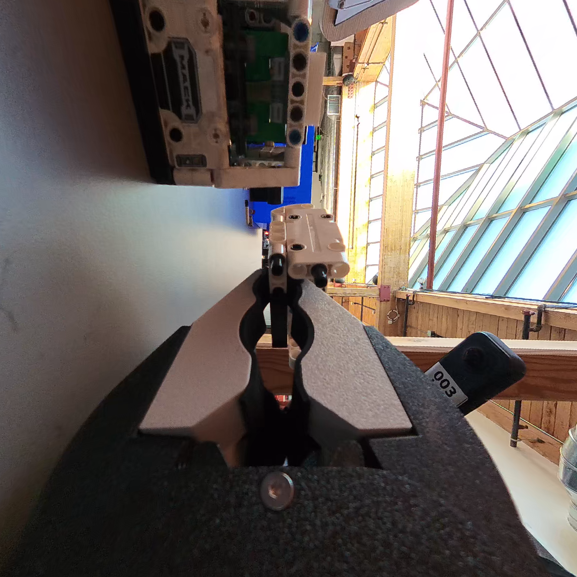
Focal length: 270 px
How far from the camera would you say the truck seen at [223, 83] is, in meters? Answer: 0.107 m
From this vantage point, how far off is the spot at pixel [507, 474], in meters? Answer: 2.201 m
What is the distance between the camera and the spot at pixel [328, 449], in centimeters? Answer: 7.1 cm
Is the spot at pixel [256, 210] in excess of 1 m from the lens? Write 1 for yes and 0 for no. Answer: 0
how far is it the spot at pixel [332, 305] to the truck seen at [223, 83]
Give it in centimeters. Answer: 9.4 cm
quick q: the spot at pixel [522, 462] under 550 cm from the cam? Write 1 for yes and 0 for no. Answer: 1
